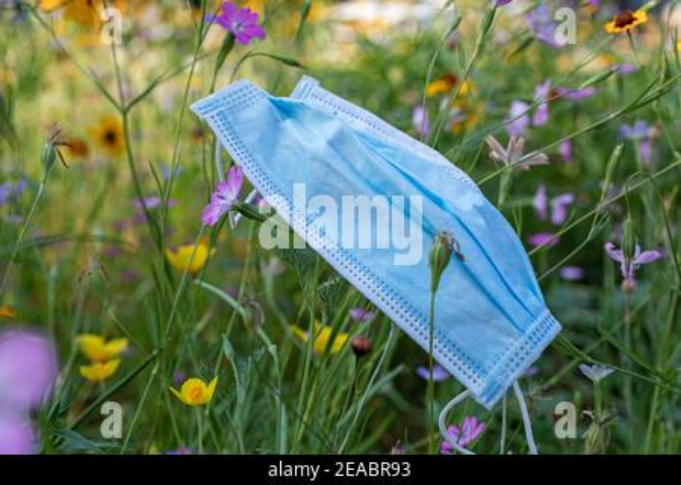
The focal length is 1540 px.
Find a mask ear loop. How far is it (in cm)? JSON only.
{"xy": [469, 394], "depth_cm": 60.7}
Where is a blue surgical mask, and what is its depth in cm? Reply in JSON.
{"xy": [410, 190], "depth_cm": 61.8}
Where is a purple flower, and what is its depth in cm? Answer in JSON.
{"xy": [223, 197], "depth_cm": 63.4}
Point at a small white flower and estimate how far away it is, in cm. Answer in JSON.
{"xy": [515, 153], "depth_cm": 68.0}
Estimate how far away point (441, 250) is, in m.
0.553
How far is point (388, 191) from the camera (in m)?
0.619
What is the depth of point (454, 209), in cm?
61.7
